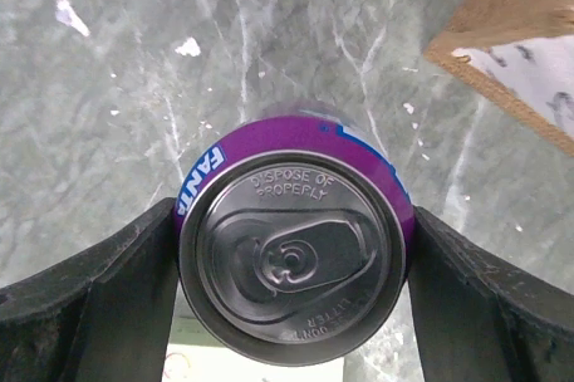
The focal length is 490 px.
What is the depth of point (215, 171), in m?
0.118
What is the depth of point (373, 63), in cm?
28.8
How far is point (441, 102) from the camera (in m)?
0.287
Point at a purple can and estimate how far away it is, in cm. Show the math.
Position in the image: (295, 215)
Endpoints: (232, 131), (354, 347)
Size in the image = √((354 - 232)² + (347 - 131)²) = 248 px
True size ≈ 6.2 cm
Distance = focal length · true size / size in the image = 490 · 6.2 / 248 = 12.2 cm
